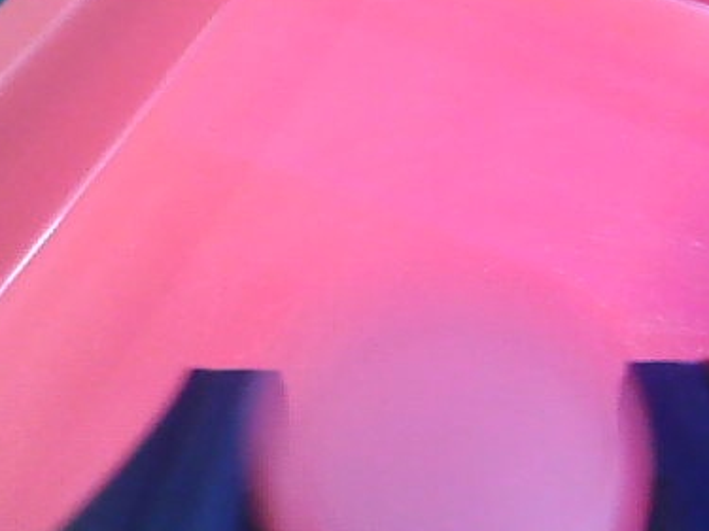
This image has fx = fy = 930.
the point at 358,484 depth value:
9 centimetres
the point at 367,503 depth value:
9 centimetres
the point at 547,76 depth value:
24 centimetres
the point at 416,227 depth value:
21 centimetres
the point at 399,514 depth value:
9 centimetres
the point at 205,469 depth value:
9 centimetres
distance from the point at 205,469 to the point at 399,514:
2 centimetres
